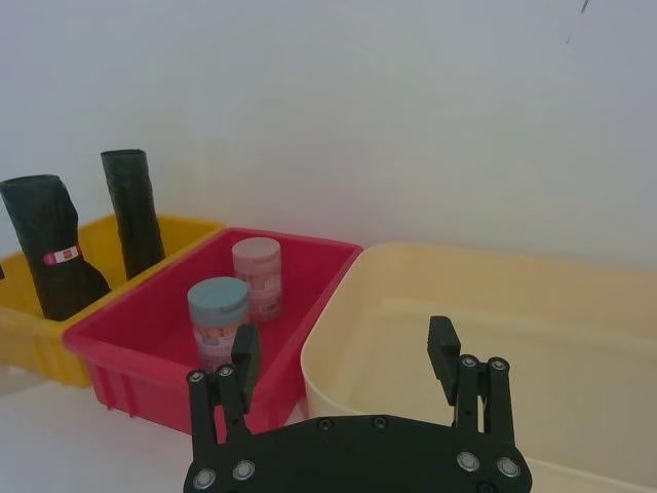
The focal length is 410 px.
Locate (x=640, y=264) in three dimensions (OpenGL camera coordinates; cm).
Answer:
(31.8, -1.8, -41.0)

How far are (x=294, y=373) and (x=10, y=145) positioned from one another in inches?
26.61

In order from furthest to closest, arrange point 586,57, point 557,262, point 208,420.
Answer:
point 557,262 > point 586,57 > point 208,420

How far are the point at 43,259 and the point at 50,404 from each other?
123 mm

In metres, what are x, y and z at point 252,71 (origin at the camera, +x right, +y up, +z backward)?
(-0.093, 0.208, -0.477)

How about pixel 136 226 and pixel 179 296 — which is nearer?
pixel 179 296

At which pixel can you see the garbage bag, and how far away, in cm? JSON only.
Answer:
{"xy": [46, 253], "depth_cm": 35.0}

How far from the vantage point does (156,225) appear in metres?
0.471

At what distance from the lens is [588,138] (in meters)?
0.374

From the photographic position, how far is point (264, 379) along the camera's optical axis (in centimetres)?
26.1

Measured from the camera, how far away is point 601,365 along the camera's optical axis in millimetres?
368

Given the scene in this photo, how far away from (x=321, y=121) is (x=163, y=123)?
230 mm

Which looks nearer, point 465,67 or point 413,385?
point 413,385

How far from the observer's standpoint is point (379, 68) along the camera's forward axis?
0.423m

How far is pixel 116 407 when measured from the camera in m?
0.323

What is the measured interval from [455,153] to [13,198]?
40.8 cm

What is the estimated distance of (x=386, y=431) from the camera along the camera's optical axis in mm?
111

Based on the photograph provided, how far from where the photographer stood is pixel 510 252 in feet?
1.484
